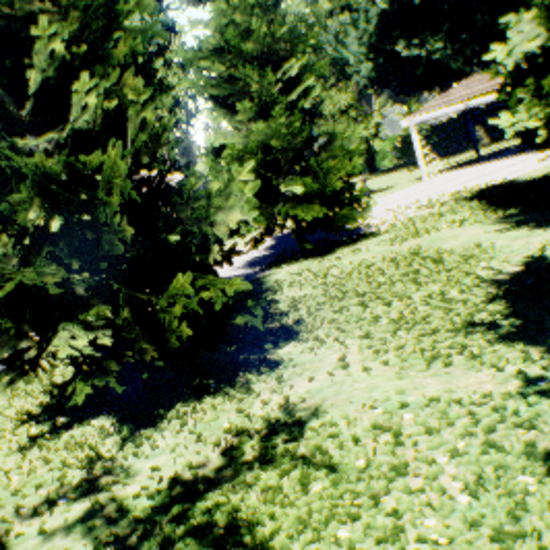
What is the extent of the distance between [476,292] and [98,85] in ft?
22.5

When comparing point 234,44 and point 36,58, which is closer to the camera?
point 36,58

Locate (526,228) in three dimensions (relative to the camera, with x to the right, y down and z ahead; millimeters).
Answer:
(5445, -1009, 15910)

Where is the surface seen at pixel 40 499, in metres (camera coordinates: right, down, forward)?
(-2.72, 2.60, 7.24)

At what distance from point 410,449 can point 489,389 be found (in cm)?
141

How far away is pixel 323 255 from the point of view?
2096 cm

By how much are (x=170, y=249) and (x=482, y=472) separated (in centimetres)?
506

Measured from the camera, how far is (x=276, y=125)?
19525 mm

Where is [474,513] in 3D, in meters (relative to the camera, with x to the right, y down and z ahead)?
(1.37, 1.69, 4.90)

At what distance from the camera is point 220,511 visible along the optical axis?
5.86 meters

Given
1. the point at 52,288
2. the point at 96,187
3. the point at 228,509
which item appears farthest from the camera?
the point at 96,187

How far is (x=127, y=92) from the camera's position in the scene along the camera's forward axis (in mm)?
8061

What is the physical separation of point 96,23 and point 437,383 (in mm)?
5854

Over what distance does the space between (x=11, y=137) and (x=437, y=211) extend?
17497 mm

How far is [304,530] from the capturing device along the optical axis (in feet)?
17.4

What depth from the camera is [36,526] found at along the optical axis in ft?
21.5

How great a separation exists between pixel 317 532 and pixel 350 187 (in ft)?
57.6

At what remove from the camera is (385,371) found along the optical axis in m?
8.67

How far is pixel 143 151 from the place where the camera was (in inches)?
343

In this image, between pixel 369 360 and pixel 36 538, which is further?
pixel 369 360

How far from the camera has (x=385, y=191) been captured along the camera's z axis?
134 feet

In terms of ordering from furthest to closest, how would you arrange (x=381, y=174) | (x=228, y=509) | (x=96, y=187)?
(x=381, y=174), (x=96, y=187), (x=228, y=509)
